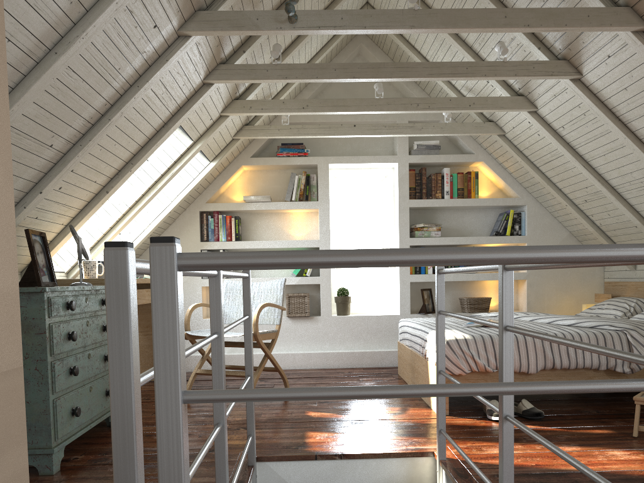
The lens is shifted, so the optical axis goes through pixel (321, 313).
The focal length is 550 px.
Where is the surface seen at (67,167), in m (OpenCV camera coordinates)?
(-1.16, -0.66, 2.52)

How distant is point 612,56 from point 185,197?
2.99 meters

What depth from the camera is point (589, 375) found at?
3.11 meters

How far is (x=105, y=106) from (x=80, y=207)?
2.62ft

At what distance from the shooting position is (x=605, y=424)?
282 centimetres

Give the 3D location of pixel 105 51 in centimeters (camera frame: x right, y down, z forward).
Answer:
(-84, -101, 215)

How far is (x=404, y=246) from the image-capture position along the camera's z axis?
15.9 feet

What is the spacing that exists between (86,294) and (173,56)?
117 cm

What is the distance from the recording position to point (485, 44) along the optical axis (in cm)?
354

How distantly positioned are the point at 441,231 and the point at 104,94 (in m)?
3.36

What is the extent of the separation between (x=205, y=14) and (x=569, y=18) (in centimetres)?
162

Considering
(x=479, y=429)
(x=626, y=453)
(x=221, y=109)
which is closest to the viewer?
(x=626, y=453)

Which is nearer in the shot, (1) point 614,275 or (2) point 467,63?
(2) point 467,63

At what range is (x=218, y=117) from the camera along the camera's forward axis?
3.67m

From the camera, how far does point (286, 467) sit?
245 centimetres

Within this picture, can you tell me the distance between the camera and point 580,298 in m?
4.92

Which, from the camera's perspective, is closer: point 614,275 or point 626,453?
point 626,453

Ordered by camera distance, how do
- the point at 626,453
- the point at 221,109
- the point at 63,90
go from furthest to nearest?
the point at 221,109
the point at 626,453
the point at 63,90

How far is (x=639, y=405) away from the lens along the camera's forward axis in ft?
8.58

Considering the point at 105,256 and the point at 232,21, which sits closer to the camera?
the point at 105,256

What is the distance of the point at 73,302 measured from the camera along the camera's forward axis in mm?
2390

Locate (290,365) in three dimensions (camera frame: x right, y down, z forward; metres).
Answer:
(-0.27, 0.46, 4.81)

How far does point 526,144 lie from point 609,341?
1.83 metres
